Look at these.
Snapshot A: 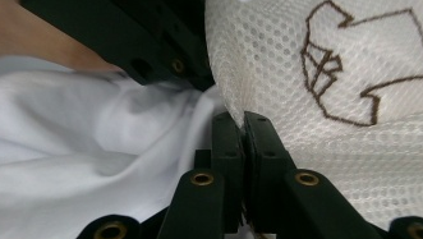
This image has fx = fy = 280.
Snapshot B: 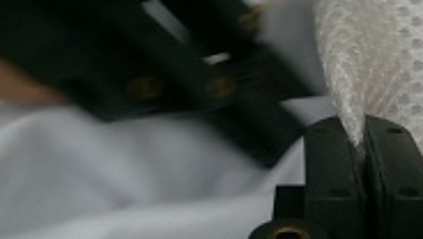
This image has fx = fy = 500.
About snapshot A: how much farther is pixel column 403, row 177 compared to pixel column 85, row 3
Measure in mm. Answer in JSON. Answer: {"estimate_mm": 55}
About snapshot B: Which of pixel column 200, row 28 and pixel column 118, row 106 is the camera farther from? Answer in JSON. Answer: {"estimate": "pixel column 200, row 28"}
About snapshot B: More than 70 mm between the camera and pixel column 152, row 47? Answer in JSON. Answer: {"estimate": true}
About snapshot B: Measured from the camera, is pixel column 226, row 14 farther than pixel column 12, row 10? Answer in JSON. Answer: {"estimate": true}
